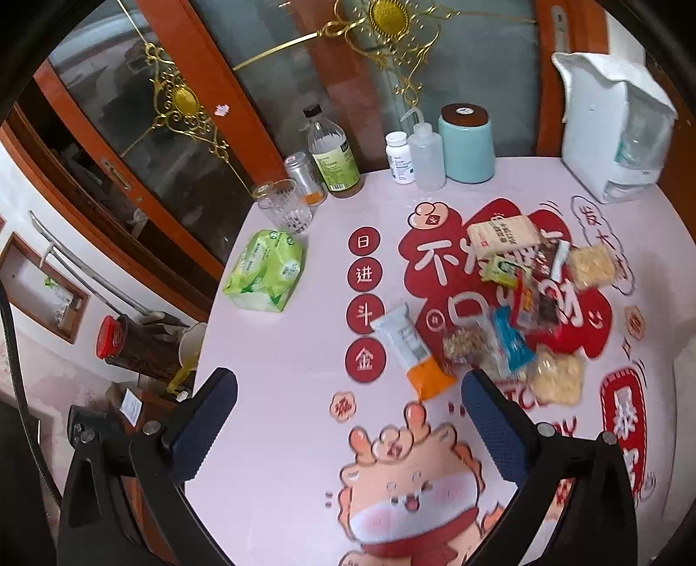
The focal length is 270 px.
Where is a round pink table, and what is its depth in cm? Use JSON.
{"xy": [296, 436], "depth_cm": 31.9}
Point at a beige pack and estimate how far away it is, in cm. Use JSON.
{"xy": [505, 235], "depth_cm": 35.3}
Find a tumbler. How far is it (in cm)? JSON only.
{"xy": [283, 207], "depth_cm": 48.7}
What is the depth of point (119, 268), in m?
0.88
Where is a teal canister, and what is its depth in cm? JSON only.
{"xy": [466, 144], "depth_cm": 37.3}
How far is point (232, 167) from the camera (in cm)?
58.3
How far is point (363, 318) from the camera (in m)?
0.38
